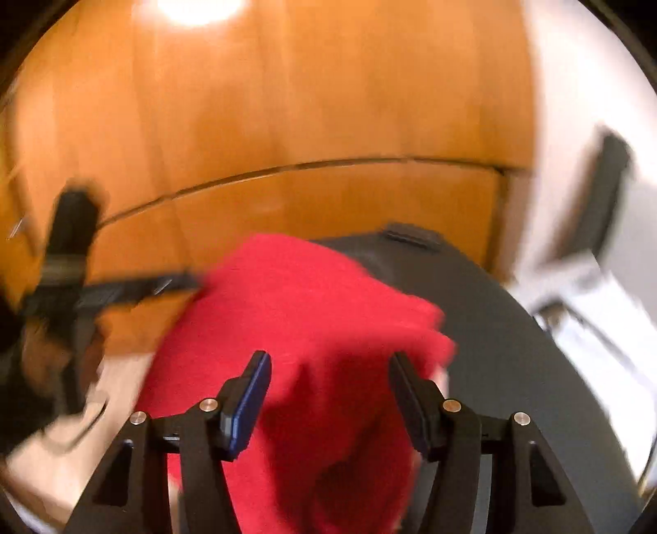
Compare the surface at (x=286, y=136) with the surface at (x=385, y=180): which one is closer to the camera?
the surface at (x=286, y=136)
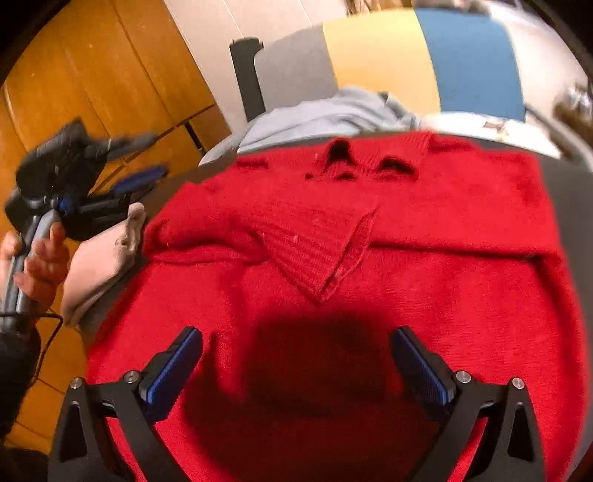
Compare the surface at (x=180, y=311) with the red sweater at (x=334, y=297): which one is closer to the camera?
the red sweater at (x=334, y=297)
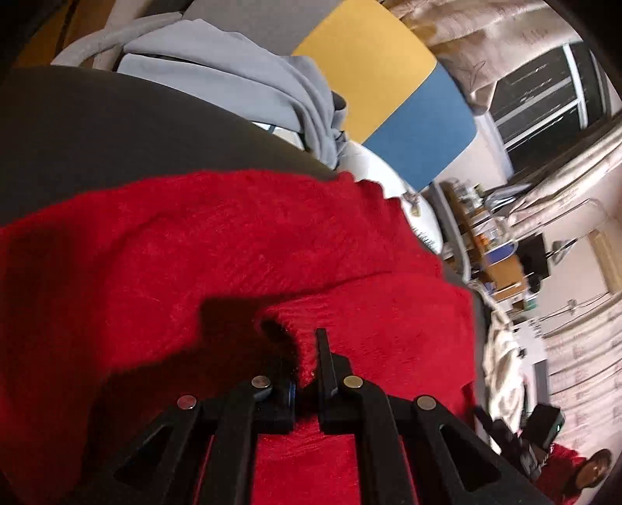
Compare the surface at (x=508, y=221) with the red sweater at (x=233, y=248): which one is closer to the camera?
the red sweater at (x=233, y=248)
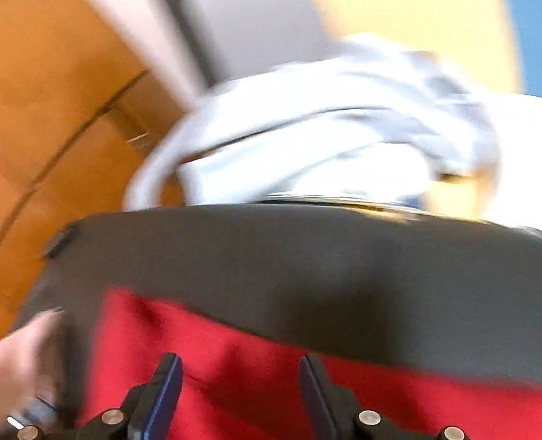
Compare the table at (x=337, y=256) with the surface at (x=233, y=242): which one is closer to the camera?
the table at (x=337, y=256)
